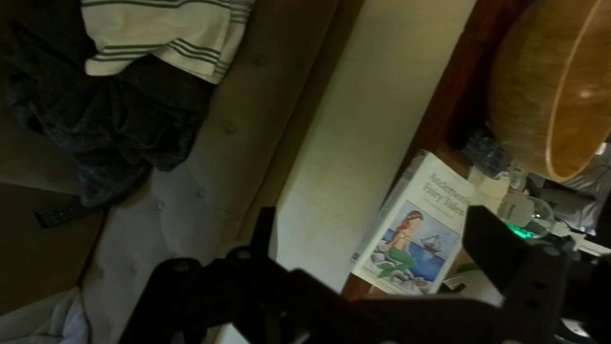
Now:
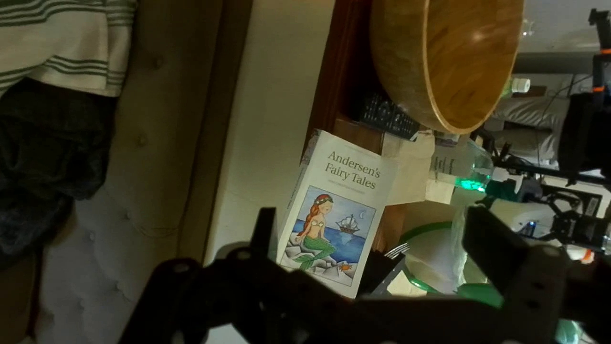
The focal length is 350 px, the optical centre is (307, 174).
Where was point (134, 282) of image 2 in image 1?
[195, 257]
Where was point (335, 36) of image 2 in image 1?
[454, 69]
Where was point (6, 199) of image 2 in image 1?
[100, 156]
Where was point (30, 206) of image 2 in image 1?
[117, 167]
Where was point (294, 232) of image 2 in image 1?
[383, 240]
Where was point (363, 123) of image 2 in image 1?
[465, 152]
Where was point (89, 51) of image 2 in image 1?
[208, 40]
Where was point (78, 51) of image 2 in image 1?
[199, 39]
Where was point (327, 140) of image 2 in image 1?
[432, 162]
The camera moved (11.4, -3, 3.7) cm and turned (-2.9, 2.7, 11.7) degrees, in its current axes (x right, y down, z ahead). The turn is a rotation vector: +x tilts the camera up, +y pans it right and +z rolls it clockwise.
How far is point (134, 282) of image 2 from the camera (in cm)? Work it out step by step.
Same point in image 1: (195, 257)
Lens distortion: small
Corrected for the turn = (195, 257) rotated by (2.9, -2.7, -11.7) degrees = (196, 262)
Disparity in x = 196 − 134 = 62 px
Pixels from centre = 196 − 307 = -111 px
Depth = (focal length × move right − pixels from centre × move ahead) / disparity = (350 × 11.4 − (-111) × 3.7) / 62 = (3990 − (-410.7)) / 62 = 4400.7 / 62 = 71.0 cm
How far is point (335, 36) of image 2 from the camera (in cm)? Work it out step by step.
Same point in image 1: (454, 69)
Lens distortion: small
Corrected for the turn = (454, 69) rotated by (2.9, -2.7, -11.7) degrees = (412, 25)
Disparity in x = 412 − 335 = 77 px
Pixels from centre = 412 − 307 = 105 px
Depth = (focal length × move right − pixels from centre × move ahead) / disparity = (350 × 11.4 − 105 × 3.7) / 77 = (3990 − 388.5) / 77 = 3601.5 / 77 = 46.8 cm
